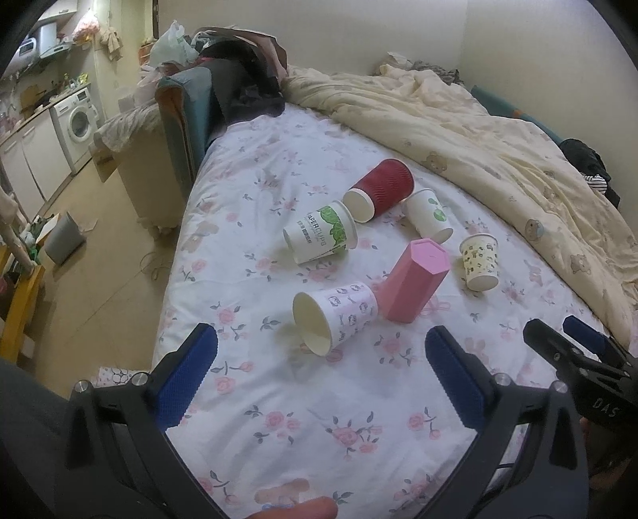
[request] For the cream bear-print duvet at (478, 132) and the floral bed sheet at (278, 399), which is farther from the camera?
[1] the floral bed sheet
[2] the cream bear-print duvet
[reply] 2
[request] Does the camera see the red ribbed cup at (380, 187) from a shorter distance than the pink-print paper cup at (335, 315)?
[1] No
[2] Yes
[reply] 1
[request] Please tell me the depth of the point at (264, 89) as seen from the camera.
[1] 42.9cm
[2] 20.2cm
[3] 91.3cm
[reply] 3
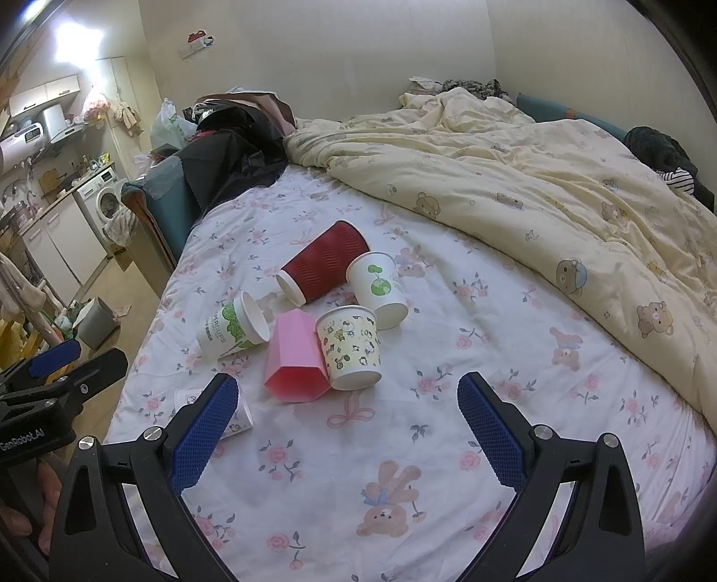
[request] For the green globe at (377, 287) and the pink faceted cup at (294, 358), which is farther from the camera?
[1] the green globe
[2] the pink faceted cup
[reply] 1
[request] Does the camera see the point at (193, 203) from a shorter distance than the cartoon-print cup at (350, 347)?
[1] No
[2] Yes
[reply] 1
[request] Please tell me the depth of the rumpled yellow duvet at (538, 179) as seen from the camera.
[1] 12.4cm
[2] 23.9cm
[3] 46.1cm
[4] 6.4cm
[reply] 3
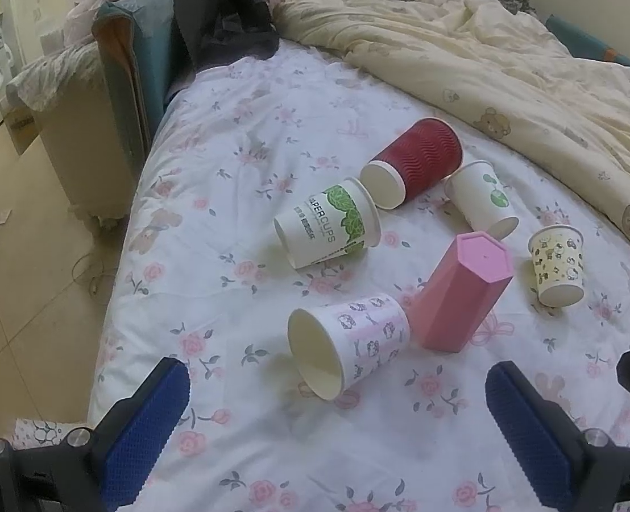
[request] For the floral bed sheet at (312, 495) and the red ribbed cup at (417, 162), which is farther from the camera?
[1] the red ribbed cup
[2] the floral bed sheet
[reply] 1
[request] Does the camera see the crumpled yellow bear-print quilt at (591, 85) from a shorter distance than the pink hexagonal cup at (463, 290)?
[1] No
[2] Yes
[reply] 1
[request] Please tell me the depth of the yellow cartoon cup at (558, 264) as seen from the camera.
[1] 29.9cm
[2] 49.6cm
[reply] 1
